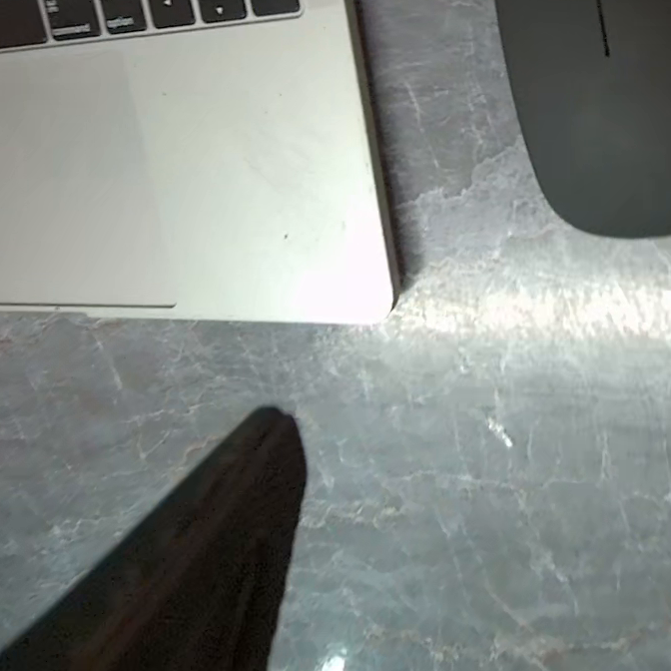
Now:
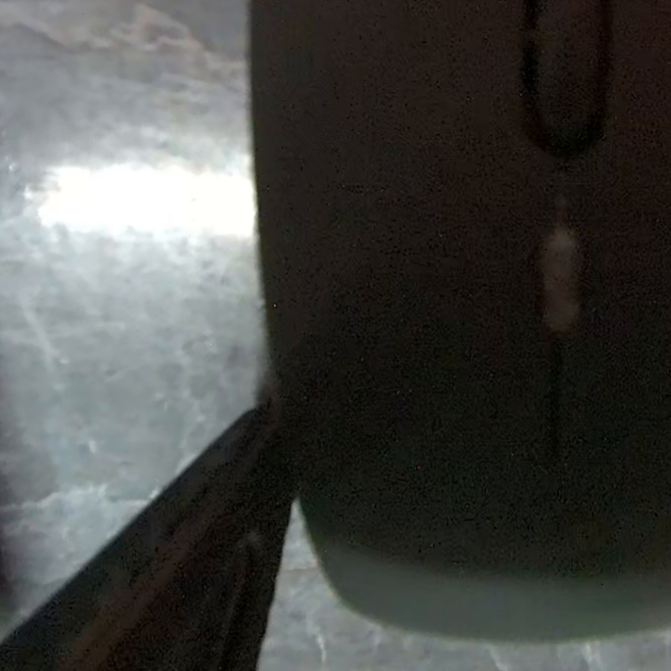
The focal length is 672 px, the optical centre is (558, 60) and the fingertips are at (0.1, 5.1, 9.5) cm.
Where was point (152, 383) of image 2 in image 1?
[459, 123]
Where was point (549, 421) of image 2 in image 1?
[601, 29]
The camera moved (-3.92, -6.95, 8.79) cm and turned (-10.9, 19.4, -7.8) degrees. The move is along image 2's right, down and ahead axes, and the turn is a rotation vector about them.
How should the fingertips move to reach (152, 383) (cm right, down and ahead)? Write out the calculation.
Same point in image 1: (459, 123)
Lens distortion: small
Corrected for the turn = (459, 123) rotated by (10.9, -19.4, 7.8) degrees = (204, -39)
Shift in y = -39 − 383 = -422 px
Pixels from centre = -39 − 60 = -99 px
Depth = (focal length × move down − pixels from centre × move ahead) ÷ shift = (672 × (-6.95) − (-99) × 8.79) ÷ (-422) = (-4670.4 − (-870.21)) ÷ (-422) = -3800.19 ÷ (-422) = 9.0 cm
Right of the camera ≈ -5.5 cm
Down from the camera ≈ 4.0 cm
Offset = (right, down, depth) − fingertips = (-5.5, 4.0, 9.0) − (0.1, 5.1, 9.5) = (-5.6, -1.1, -0.5) cm
Between the fingers? no
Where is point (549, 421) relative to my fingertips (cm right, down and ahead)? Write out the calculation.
Same point in image 1: (601, 29)
Lens distortion: small
Corrected for the turn = (601, 29) rotated by (10.9, -19.4, 7.8) degrees = (380, -116)
Shift in y = -116 − 421 = -537 px
Pixels from centre = -116 − 60 = -176 px
Depth = (focal length × move down − pixels from centre × move ahead) ÷ shift = (672 × (-6.95) − (-176) × 8.79) ÷ (-537) = (-4670.4 − (-1547.04)) ÷ (-537) = -3123.36 ÷ (-537) = 5.8 cm
Right of the camera ≈ -0.1 cm
Down from the camera ≈ 2.9 cm
Offset = (right, down, depth) − fingertips = (-0.1, 2.9, 5.8) − (0.1, 5.1, 9.5) = (-0.2, -2.2, -3.7) cm
Between the fingers? no
